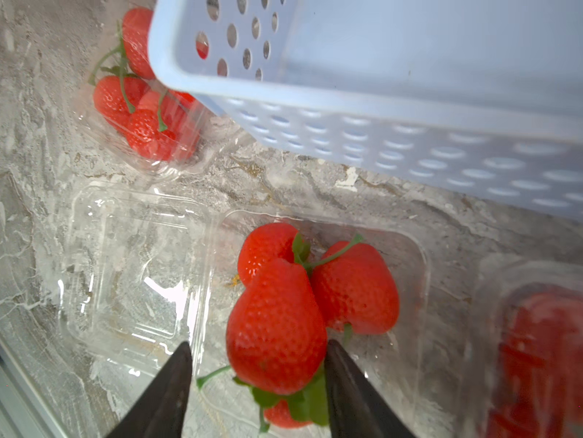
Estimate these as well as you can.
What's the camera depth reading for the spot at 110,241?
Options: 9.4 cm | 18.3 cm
18.3 cm
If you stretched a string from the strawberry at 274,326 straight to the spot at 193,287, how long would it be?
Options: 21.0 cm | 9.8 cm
9.8 cm
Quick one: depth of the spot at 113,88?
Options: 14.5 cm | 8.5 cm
14.5 cm
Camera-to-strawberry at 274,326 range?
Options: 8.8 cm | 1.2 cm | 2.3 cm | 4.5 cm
8.8 cm
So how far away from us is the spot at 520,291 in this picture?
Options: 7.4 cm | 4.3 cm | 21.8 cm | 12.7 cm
12.7 cm
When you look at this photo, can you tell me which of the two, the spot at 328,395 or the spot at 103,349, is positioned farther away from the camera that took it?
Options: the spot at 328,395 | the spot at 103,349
the spot at 103,349
